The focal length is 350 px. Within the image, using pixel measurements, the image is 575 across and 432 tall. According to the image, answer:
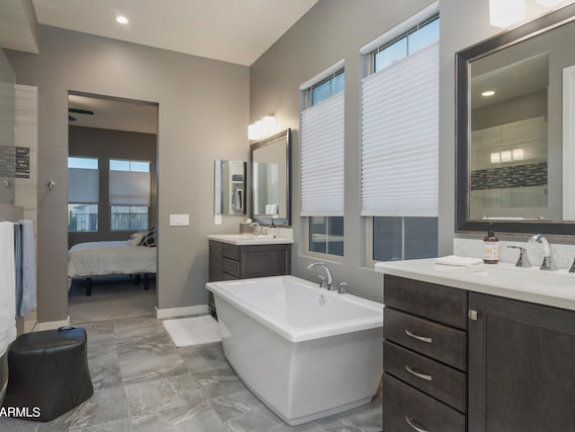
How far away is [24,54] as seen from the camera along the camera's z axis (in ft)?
11.8

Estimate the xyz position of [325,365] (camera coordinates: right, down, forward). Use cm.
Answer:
(21, 81, 192)

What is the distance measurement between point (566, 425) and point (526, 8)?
1718 mm

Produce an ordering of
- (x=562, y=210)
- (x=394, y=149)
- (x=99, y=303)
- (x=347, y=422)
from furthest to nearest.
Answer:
(x=99, y=303)
(x=394, y=149)
(x=347, y=422)
(x=562, y=210)

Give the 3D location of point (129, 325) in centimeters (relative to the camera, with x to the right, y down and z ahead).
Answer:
(-169, 117, 383)

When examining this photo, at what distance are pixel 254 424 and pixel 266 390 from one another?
198 mm

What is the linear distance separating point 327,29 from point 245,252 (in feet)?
7.05

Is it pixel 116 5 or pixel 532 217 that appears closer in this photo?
pixel 532 217

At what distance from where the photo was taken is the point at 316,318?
9.11 feet

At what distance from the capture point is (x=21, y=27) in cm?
312

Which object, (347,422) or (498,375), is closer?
(498,375)

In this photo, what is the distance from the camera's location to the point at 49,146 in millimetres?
3675

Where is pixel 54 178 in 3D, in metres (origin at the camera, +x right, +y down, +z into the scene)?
(-2.42, -0.39, 3.70)

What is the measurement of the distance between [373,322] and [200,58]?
3818 mm

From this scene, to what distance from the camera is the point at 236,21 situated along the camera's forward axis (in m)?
3.55

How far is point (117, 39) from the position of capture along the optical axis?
12.9 ft

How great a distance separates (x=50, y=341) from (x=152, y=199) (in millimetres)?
6164

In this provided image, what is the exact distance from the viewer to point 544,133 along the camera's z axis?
1.57 meters

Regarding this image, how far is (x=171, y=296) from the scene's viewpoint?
4.19 meters

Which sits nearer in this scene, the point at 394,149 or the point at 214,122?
the point at 394,149

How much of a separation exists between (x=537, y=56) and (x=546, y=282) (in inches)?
40.8

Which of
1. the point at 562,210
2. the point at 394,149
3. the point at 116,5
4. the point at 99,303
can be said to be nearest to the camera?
the point at 562,210

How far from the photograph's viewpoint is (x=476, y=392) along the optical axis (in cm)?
125
